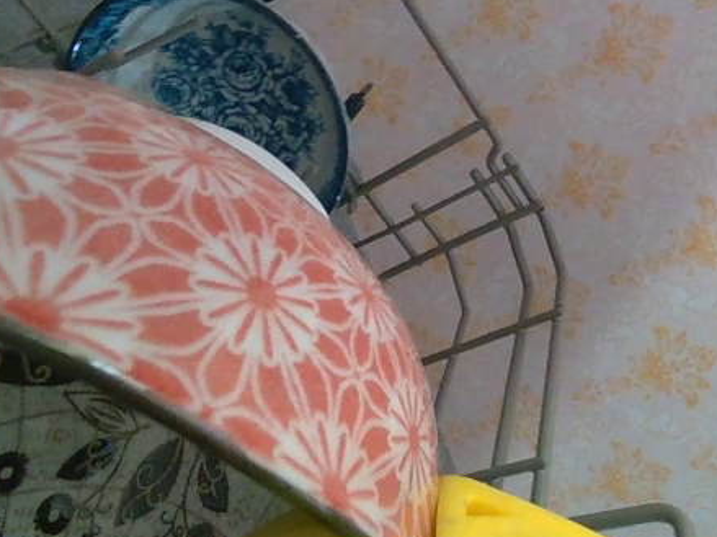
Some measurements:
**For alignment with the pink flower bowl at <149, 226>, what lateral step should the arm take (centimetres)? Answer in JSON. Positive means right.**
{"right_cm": -2.5}

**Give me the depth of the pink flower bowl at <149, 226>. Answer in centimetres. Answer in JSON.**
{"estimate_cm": 5.6}

